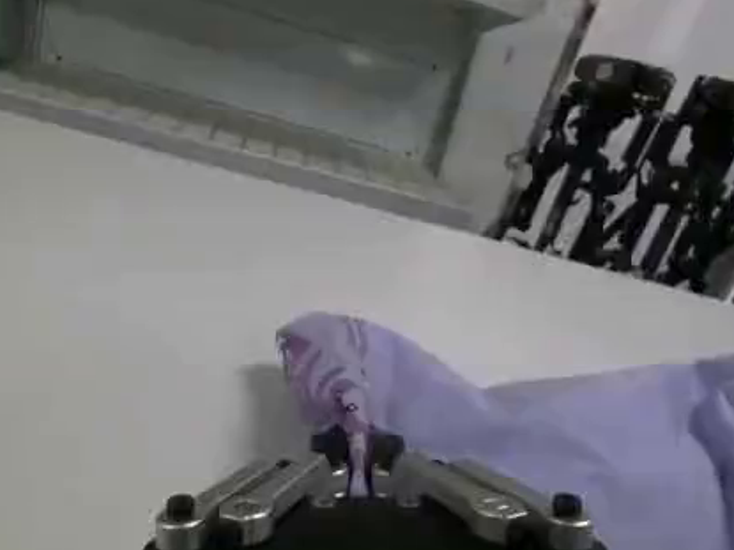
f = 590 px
How far does the surface at (184, 333) lie from the point of view of this shot? I need it in cm. Reply in plain English.

Its depth is about 29.6 centimeters.

What's the depth of the surface at (577, 312) in this frame? I need it in cm. Reply in plain English.

About 52.7 centimeters from the camera.

As seen in the photo, which lies farther from the camera: the surface at (213, 427) or the surface at (122, 76)? Reply in plain English.

It's the surface at (122, 76).

Please give distance of the surface at (122, 76) from the surface at (289, 149). I need it in cm. Reply in plain English.

About 43.4 centimeters.

Could you estimate how far the surface at (32, 27) is from the camera? I need it in cm. Reply in plain English.

Somewhere near 116.6 centimeters.

How far is the surface at (128, 101) from me, looking through this camera? I need it in cm. Reply in plain English.

107.4 centimeters.

At what distance from the camera does the surface at (289, 149) appear? I need it in cm. Reply in plain English.

Around 112.5 centimeters.

